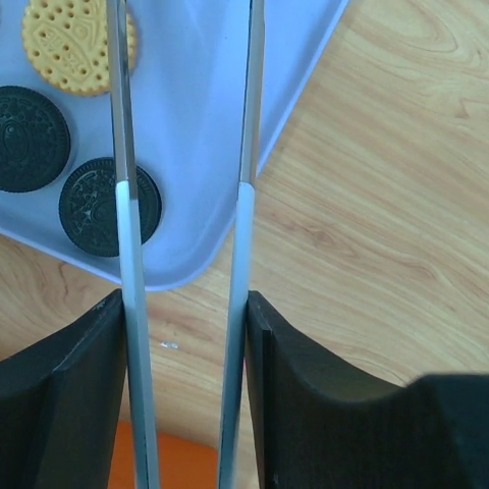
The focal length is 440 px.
<question>From the wrist camera's view, if the gripper slides right, is it moving toward or away from the dark cookie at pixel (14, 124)?</question>
<answer>Away from.</answer>
<question>Turned upside down by a half turn, would the image show the dark cookie in its left half?</question>
<answer>No.</answer>
